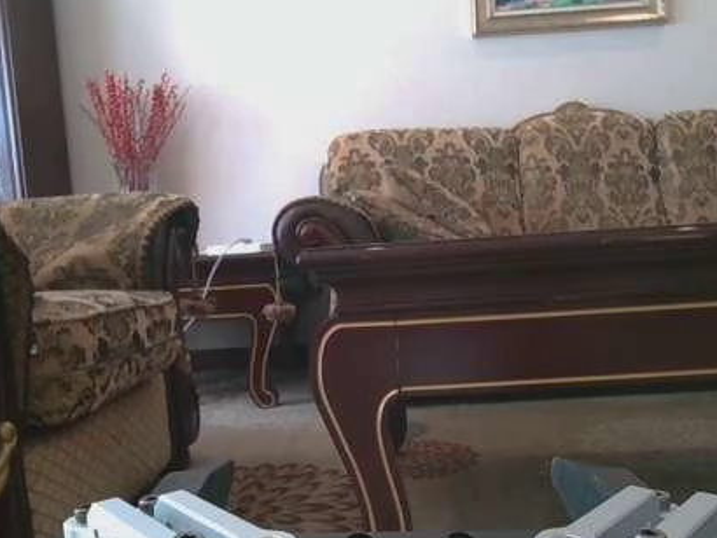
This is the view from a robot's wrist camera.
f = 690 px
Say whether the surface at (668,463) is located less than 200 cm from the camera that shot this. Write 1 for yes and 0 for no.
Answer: 1
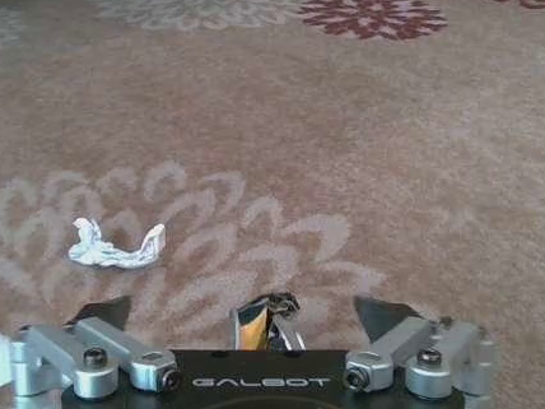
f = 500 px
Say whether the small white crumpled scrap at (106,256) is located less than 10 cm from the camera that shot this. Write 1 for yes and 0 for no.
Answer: 0
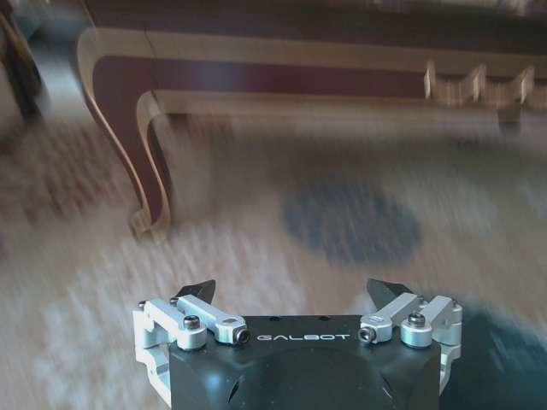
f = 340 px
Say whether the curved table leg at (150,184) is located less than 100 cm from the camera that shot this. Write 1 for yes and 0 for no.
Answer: 1
